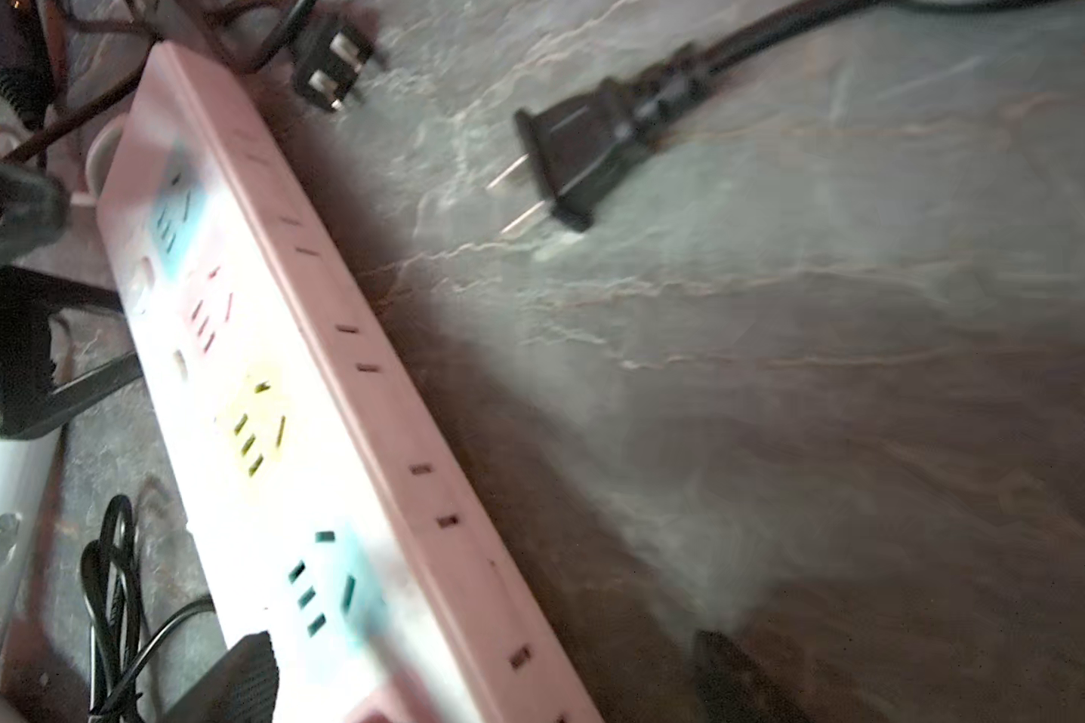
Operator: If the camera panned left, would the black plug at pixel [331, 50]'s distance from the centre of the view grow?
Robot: no
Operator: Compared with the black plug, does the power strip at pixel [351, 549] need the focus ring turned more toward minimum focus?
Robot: yes
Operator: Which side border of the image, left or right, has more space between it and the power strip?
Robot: right
